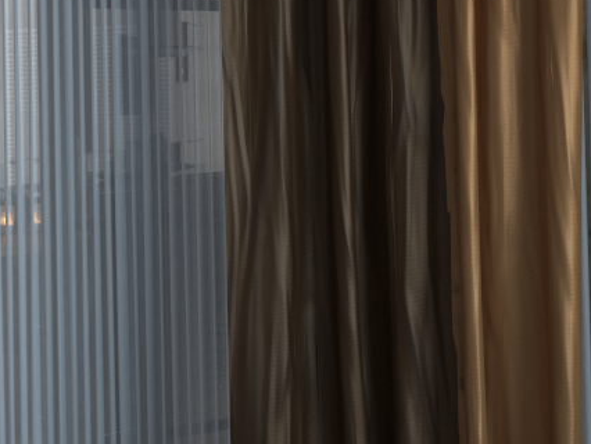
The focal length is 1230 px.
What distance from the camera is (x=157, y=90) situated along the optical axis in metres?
2.33

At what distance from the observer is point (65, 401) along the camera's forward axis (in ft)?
8.03

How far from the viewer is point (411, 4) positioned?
2.17 meters

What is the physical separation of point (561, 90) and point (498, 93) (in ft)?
0.36

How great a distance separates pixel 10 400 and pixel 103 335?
23cm

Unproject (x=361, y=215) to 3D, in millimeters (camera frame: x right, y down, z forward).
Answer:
(118, -13, 2251)

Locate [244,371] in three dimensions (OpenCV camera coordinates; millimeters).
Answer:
(-90, 257, 2180)

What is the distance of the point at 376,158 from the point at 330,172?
9 centimetres

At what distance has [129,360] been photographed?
241cm

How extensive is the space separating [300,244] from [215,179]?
0.76ft

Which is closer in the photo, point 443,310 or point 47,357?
point 443,310

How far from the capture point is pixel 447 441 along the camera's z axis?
224cm

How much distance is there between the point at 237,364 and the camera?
2.18 meters

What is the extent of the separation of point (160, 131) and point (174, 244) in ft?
0.72

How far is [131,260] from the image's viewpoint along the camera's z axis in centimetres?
241

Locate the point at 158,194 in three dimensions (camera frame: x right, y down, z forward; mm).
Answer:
(-261, -51, 2350)

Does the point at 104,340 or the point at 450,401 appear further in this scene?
the point at 104,340

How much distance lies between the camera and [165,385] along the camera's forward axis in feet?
7.82

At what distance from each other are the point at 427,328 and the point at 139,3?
0.82 metres

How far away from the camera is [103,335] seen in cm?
242
